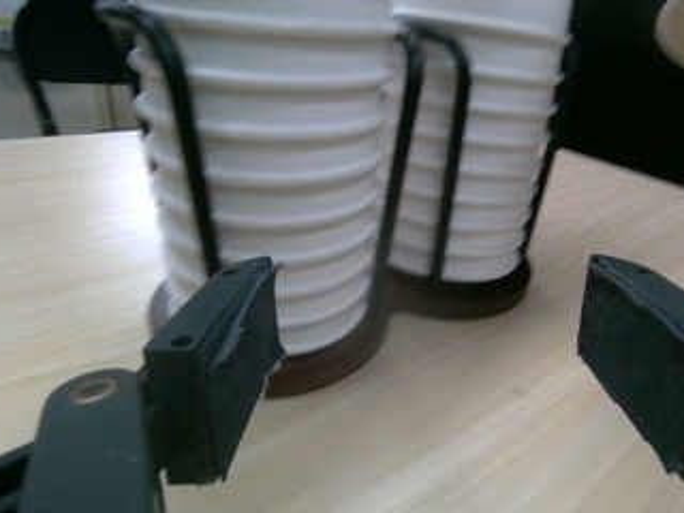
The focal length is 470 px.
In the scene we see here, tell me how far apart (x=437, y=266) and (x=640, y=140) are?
613 mm

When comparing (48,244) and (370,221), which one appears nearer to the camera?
(370,221)

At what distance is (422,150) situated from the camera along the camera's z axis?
205mm

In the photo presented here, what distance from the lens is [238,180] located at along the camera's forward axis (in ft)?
0.477

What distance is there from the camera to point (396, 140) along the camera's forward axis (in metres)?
0.173

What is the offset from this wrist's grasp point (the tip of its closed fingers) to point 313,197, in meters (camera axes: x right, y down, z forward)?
(-0.029, -0.027, 0.043)

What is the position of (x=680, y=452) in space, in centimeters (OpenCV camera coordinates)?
(5.2, 3.0, 6.6)

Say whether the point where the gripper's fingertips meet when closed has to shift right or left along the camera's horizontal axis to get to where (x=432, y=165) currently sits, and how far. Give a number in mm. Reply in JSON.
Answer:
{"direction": "right", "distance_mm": 20}

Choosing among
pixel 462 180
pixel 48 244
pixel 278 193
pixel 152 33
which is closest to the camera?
pixel 152 33

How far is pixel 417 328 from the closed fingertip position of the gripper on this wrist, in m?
0.115

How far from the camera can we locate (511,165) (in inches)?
8.00

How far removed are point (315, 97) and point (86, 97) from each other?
1497 mm

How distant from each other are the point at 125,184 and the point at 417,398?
0.919ft

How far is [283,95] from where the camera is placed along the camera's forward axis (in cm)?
13.5

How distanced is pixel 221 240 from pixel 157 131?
0.040 meters

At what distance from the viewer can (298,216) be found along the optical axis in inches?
6.15

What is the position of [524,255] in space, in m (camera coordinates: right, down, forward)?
(0.104, -0.001, 0.256)

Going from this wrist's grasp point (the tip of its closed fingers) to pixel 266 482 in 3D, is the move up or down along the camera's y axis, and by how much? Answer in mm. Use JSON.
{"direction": "down", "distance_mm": 64}

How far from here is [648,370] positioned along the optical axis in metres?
0.074

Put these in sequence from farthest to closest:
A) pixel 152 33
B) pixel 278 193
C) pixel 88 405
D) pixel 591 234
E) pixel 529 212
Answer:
pixel 591 234 > pixel 529 212 > pixel 278 193 > pixel 152 33 > pixel 88 405

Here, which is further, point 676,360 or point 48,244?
point 48,244

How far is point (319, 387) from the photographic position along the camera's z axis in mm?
185

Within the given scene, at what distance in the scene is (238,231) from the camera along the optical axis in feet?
0.517

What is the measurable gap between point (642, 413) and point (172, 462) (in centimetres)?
7.8

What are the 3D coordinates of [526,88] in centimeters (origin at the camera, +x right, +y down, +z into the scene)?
(7.9, -7.1, 19.0)

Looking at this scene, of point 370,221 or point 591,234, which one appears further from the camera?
point 591,234
